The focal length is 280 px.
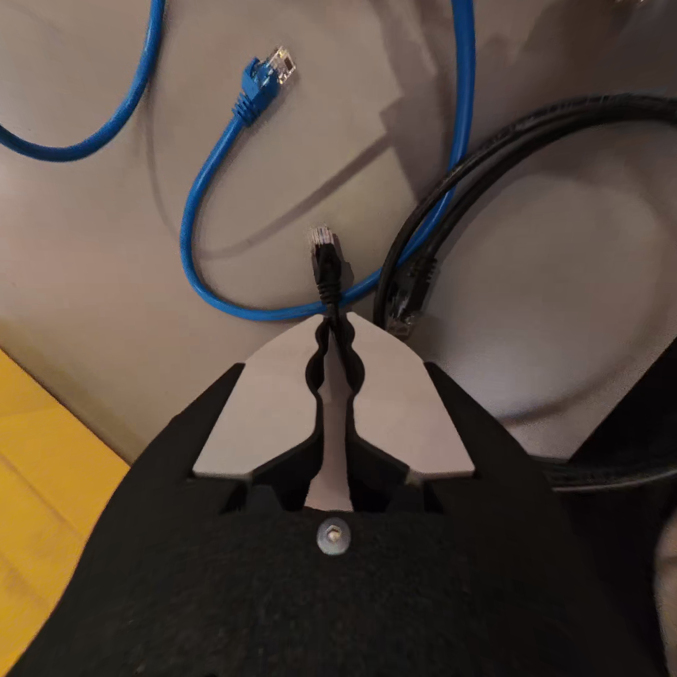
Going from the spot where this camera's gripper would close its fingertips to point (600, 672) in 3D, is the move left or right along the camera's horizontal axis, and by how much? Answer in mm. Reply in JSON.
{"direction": "right", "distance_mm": 35}

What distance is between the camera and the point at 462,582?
4.4cm

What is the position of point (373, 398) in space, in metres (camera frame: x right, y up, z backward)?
(0.010, -0.017, -0.081)

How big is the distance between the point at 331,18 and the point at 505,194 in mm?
123

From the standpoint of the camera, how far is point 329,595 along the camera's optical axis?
0.042 metres

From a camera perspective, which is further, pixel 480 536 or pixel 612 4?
pixel 612 4

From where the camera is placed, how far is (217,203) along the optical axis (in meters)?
0.171

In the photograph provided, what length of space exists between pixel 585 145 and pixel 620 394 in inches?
4.15

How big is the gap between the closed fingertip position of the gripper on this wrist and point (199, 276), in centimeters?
10.0

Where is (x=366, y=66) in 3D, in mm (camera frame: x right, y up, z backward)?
(14, 132, -138)

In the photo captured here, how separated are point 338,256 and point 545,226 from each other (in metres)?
0.095

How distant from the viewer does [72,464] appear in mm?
192

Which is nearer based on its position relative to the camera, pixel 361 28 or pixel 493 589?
pixel 493 589

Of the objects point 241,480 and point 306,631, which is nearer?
point 306,631

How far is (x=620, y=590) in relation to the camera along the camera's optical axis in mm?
186

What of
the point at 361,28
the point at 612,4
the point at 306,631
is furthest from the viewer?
the point at 361,28

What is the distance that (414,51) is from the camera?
13.1 centimetres

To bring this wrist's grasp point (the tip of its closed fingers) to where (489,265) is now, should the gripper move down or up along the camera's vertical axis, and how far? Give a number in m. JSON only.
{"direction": "up", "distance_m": 0.024}

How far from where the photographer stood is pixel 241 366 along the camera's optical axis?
0.305 feet

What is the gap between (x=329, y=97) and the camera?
145mm

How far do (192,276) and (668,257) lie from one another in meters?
0.230

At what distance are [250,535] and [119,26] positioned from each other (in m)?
0.288

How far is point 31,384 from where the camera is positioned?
0.754ft

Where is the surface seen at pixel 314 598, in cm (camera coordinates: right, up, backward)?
(-0.4, -3.9, -4.2)

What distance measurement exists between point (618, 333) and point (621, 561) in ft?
0.558

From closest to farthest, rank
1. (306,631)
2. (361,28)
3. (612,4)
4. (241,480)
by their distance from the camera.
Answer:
(306,631), (241,480), (612,4), (361,28)

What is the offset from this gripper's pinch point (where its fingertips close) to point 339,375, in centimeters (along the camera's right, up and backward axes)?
(0.2, -3.1, -1.8)
